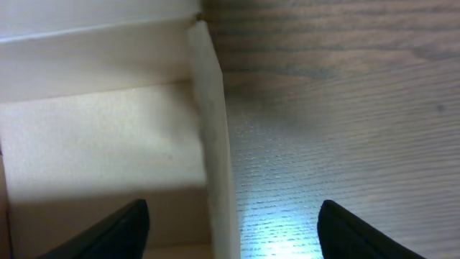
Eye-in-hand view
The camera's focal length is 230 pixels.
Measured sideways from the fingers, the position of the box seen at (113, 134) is 94 millimeters left.
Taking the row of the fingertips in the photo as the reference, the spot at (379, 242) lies below it.
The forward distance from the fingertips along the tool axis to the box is 96 millimeters.
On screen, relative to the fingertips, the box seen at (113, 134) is higher.
